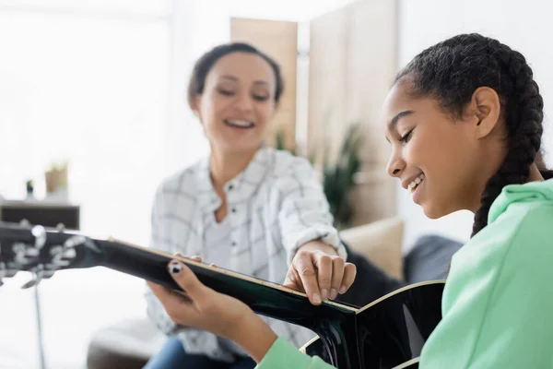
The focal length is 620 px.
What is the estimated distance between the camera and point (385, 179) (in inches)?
141

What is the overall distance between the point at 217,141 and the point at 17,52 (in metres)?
4.22

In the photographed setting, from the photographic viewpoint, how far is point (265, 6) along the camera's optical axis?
4.79 m

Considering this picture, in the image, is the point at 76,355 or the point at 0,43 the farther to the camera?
the point at 0,43

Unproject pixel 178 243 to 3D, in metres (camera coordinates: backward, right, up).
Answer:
(-1.67, -0.26, -0.16)

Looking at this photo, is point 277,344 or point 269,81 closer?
point 277,344

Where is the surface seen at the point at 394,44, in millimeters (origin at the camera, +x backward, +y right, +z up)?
(-3363, 642, 757)

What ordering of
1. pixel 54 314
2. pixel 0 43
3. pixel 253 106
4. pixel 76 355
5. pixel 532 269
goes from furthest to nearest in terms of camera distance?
1. pixel 0 43
2. pixel 54 314
3. pixel 76 355
4. pixel 253 106
5. pixel 532 269

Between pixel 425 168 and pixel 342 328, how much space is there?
29 cm

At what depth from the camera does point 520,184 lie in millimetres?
787

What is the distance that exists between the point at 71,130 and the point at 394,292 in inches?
196

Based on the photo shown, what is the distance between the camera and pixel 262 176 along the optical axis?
1.70 meters

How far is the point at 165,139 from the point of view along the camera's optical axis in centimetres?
573

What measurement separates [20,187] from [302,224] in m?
4.58

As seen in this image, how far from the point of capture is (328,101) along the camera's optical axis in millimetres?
4152

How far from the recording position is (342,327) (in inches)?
38.4

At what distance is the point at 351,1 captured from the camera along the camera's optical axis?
384cm

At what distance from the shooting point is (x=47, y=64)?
5379mm

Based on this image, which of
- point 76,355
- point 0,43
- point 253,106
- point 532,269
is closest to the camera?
point 532,269

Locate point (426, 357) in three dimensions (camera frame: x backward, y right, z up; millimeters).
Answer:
(-756, 182, -211)

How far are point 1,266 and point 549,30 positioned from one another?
178 cm

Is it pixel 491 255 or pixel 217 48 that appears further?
pixel 217 48

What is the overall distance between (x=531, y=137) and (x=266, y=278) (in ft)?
2.86
